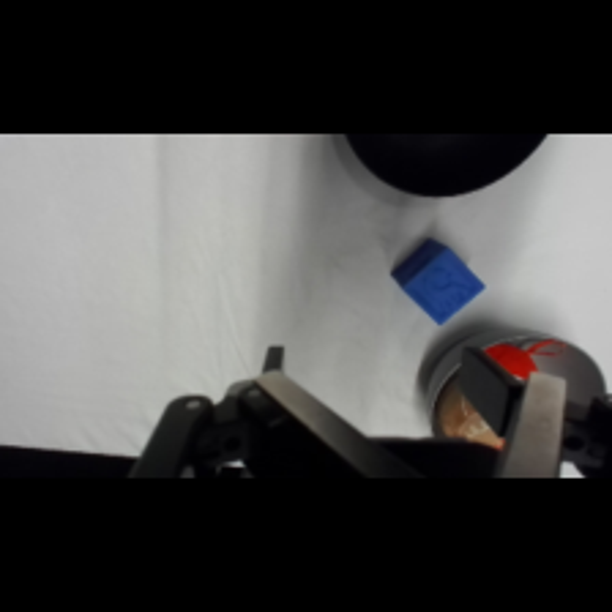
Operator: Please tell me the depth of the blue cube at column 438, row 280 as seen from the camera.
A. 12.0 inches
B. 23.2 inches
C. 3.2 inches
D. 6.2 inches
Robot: A.
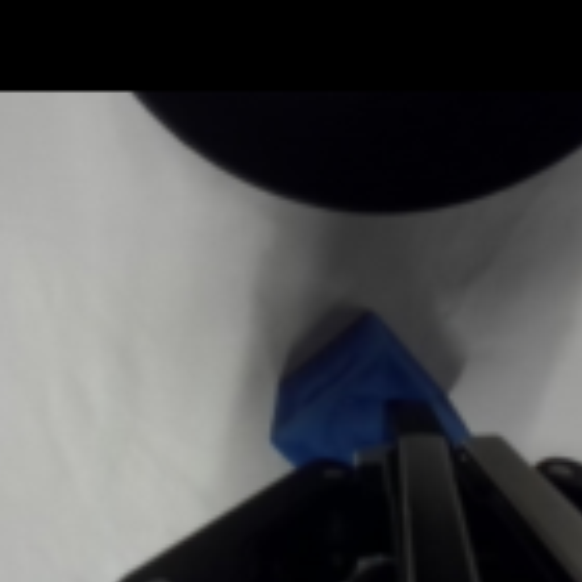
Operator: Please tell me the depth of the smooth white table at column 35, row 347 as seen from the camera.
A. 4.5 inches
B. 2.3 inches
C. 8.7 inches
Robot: C.
